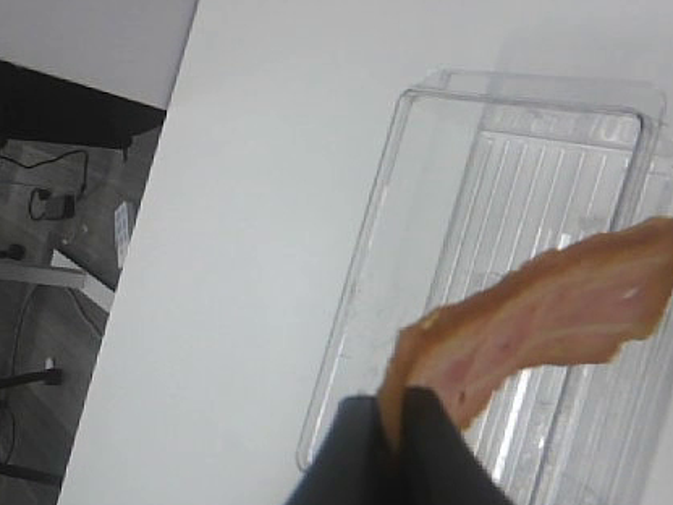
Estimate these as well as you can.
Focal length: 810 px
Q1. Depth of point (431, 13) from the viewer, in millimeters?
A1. 442 mm from the camera.

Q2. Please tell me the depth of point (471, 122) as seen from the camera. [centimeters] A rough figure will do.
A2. 40 cm.

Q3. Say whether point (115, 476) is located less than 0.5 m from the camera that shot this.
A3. no

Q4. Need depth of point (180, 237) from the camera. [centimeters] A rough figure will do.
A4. That's 61 cm.

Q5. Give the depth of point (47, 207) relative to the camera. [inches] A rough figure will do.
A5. About 111 in.

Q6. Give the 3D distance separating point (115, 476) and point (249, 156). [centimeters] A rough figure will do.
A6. Estimated: 27 cm.

